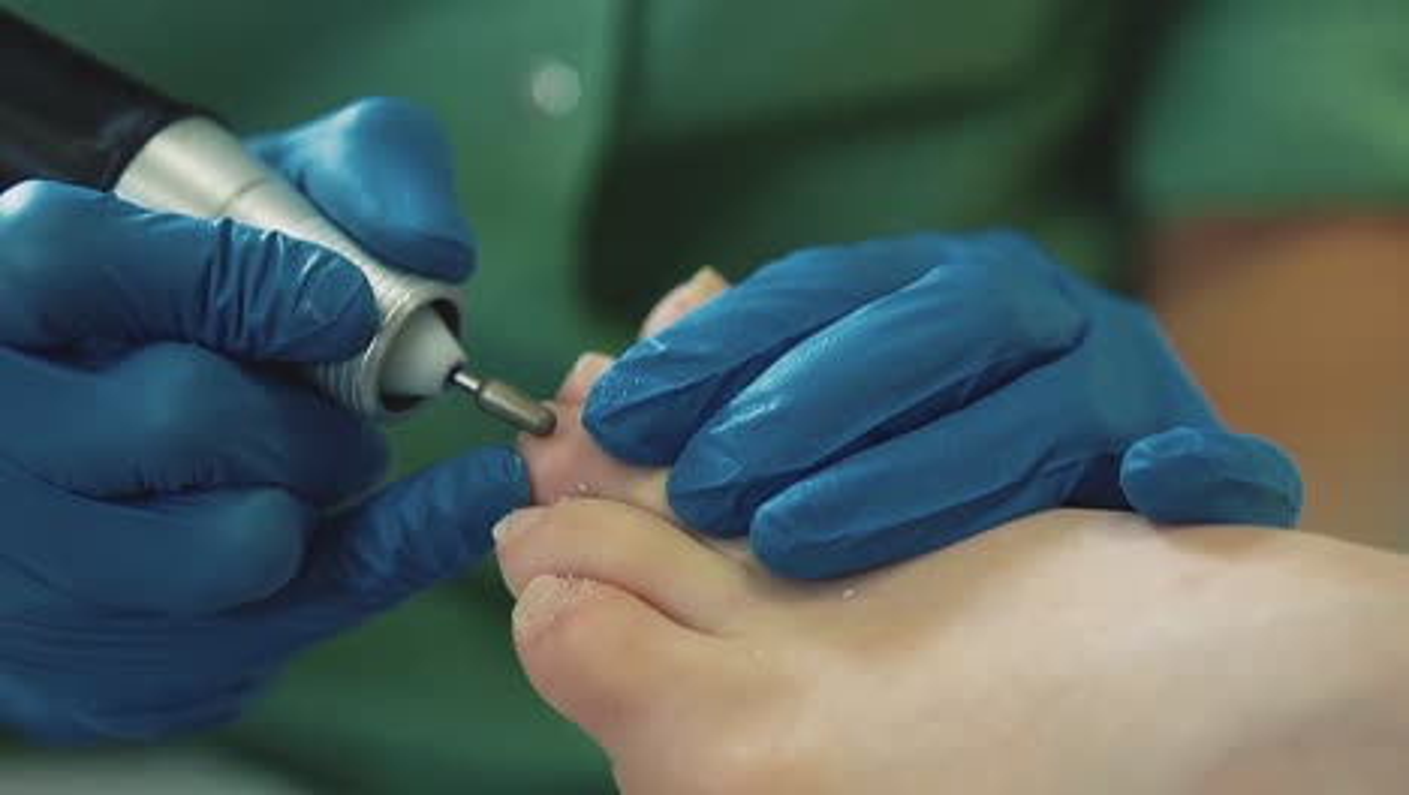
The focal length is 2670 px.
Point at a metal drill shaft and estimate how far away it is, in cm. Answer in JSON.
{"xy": [507, 405], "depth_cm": 48.5}
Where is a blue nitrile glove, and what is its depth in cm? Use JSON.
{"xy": [922, 408], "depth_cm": 48.9}
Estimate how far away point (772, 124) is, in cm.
64.7
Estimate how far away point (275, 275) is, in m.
0.463
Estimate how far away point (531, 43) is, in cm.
61.4
